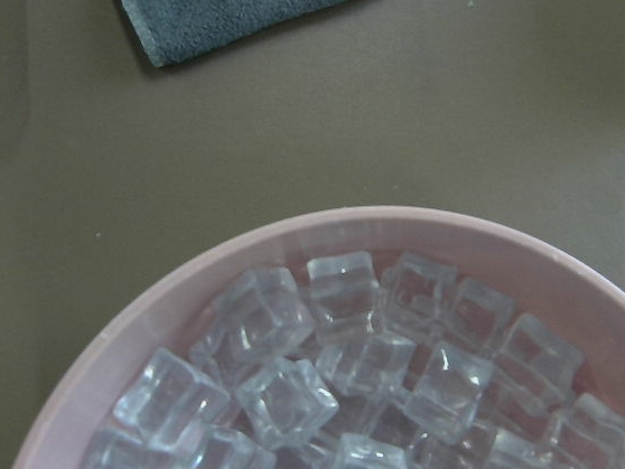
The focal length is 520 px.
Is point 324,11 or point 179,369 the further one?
point 324,11

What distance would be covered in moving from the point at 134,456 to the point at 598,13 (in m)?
0.28

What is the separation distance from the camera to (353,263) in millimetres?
168

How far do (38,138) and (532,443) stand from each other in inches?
9.40

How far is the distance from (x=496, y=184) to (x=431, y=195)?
0.105 ft

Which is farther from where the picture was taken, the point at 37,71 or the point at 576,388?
the point at 37,71

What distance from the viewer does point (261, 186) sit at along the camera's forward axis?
0.785 ft

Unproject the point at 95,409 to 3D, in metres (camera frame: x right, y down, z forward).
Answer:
(-0.060, 0.049, 0.147)

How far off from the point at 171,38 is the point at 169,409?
159 millimetres

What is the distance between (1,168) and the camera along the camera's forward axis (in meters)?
0.24

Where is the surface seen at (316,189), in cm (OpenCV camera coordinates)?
(0.2, -2.1, 24.0)

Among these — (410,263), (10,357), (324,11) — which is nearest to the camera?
(410,263)

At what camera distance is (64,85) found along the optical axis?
0.24 meters

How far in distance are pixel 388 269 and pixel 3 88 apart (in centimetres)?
19.6

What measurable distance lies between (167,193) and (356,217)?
118mm

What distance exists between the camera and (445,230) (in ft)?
0.51

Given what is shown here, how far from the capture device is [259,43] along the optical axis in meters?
0.25

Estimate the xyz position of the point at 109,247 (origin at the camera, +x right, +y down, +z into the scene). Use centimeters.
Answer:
(-9.1, 0.6, 23.4)

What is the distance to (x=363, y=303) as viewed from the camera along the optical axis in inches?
6.75

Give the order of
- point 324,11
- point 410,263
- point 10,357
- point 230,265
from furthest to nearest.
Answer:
point 324,11 > point 10,357 > point 410,263 > point 230,265

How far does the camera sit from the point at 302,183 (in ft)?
0.79

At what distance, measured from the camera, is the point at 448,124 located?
0.25m

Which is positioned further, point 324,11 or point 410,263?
point 324,11
